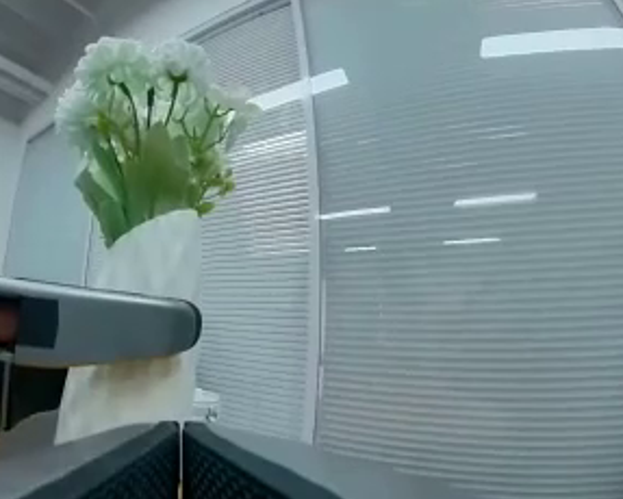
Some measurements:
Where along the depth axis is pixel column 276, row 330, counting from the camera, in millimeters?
Approx. 953 mm.
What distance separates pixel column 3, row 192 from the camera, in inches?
Approx. 65.5 in.
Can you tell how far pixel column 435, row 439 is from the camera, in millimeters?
Approx. 774 mm.
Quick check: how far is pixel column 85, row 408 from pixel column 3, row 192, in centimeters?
Approx. 265.6 cm.
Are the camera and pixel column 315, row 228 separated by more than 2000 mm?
No.
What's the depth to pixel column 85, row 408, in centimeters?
Approx. 11.3 cm.
